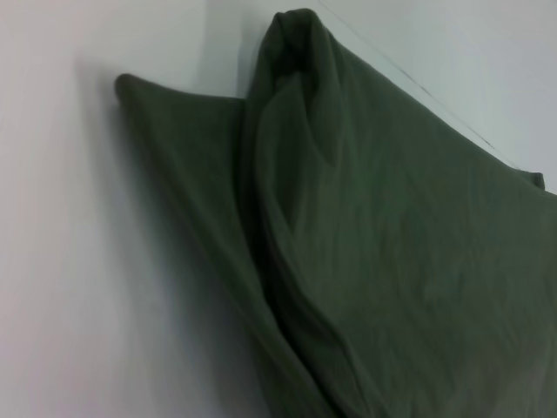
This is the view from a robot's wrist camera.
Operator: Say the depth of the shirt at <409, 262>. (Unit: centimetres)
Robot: Approximately 34.0 cm.
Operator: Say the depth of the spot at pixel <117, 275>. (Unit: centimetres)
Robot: Approximately 19.2 cm.
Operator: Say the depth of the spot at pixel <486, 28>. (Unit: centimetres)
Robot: Approximately 62.9 cm.
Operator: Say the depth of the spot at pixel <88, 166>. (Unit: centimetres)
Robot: Approximately 19.7 cm.
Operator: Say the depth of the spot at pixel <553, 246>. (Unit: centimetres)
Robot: Approximately 52.4 cm.
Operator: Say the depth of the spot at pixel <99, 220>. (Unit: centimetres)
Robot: Approximately 19.3 cm.
